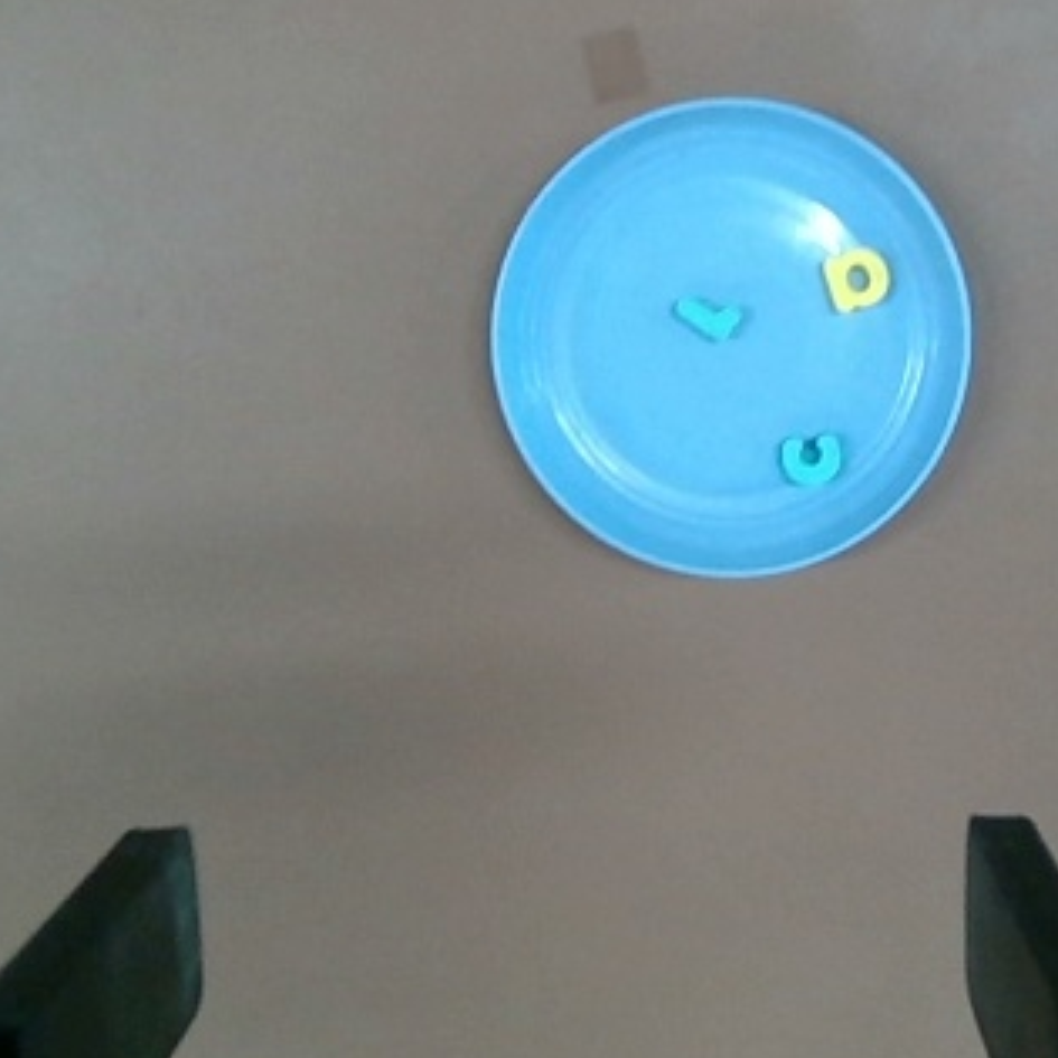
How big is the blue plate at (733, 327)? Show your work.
Physical size ≈ 19.8 cm
Edge pixels: (730, 99), (730, 576)
Apparent size = 576 - 99 = 477 px
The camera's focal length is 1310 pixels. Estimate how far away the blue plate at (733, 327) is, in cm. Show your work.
Distance = focal length · physical size / apparent size = 1310 · 19.8 / 477 = 54.4 cm
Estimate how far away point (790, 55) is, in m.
0.551
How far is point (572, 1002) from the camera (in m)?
0.587
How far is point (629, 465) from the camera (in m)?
0.559
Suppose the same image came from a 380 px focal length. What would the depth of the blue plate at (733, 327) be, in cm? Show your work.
Distance = focal length · physical size / apparent size = 380 · 19.8 / 477 = 15.8 cm
